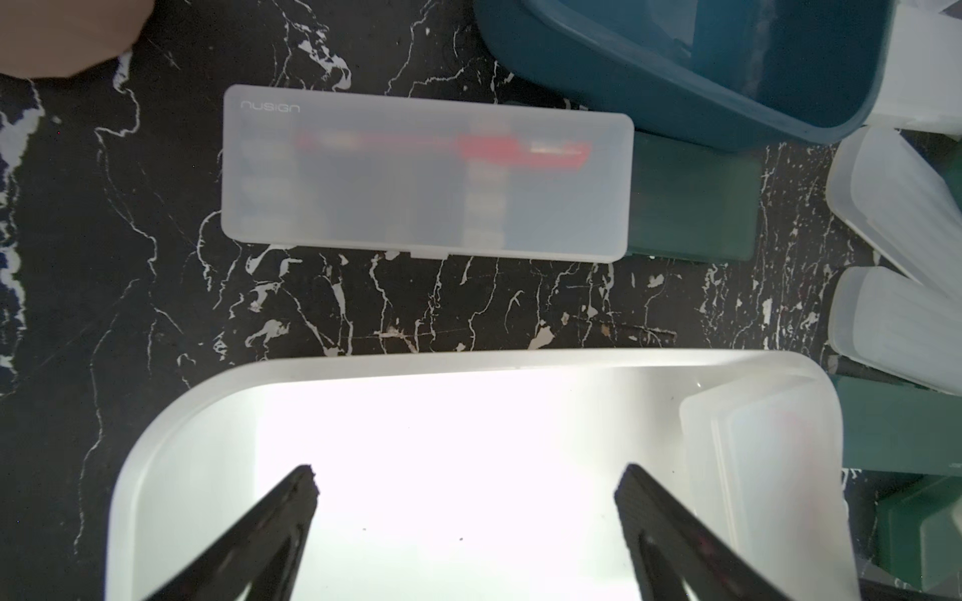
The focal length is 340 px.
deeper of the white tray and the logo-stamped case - the white tray
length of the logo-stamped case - 19.2cm
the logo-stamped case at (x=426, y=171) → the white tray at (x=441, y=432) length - 13.9cm
